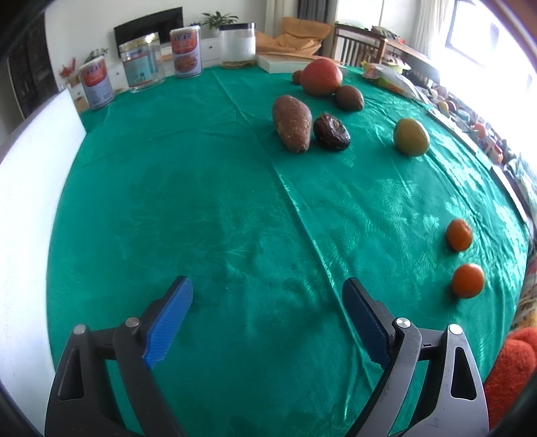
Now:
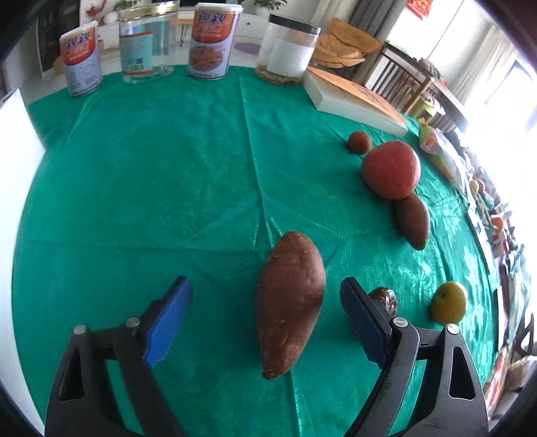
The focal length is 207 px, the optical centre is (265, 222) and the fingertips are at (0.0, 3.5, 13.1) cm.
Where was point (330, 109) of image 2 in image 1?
[278, 70]
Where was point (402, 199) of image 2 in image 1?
[335, 90]
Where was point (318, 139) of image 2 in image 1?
[271, 82]
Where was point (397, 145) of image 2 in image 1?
[314, 62]
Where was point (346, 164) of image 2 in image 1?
[293, 89]
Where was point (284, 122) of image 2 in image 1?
[246, 81]
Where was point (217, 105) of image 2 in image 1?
[201, 83]
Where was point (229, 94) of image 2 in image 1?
[207, 79]
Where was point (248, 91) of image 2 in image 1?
[219, 75]
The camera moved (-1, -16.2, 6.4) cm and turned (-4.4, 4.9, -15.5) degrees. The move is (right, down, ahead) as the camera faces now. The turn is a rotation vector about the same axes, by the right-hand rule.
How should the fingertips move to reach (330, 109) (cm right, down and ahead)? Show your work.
Same point in image 1: (278, 70)
Lens distortion: too large to triangulate
Estimated depth ≈ 26.4 cm
Right of the camera ≈ 9.5 cm
Down from the camera ≈ -16.7 cm
Offset = (right, down, depth) - fingertips = (9.5, -16.7, 26.4) - (0.0, 3.5, 13.1) = (9.5, -20.2, 13.3) cm
If I closed now, would that point be between the fingertips? no
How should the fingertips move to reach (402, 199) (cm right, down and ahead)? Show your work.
Same point in image 1: (335, 90)
Lens distortion: too large to triangulate
Estimated depth ≈ 18.7 cm
Right of the camera ≈ 14.7 cm
Down from the camera ≈ -2.5 cm
Offset = (right, down, depth) - fingertips = (14.7, -2.5, 18.7) - (0.0, 3.5, 13.1) = (14.7, -6.0, 5.6) cm
If I closed now, would that point be between the fingertips? no
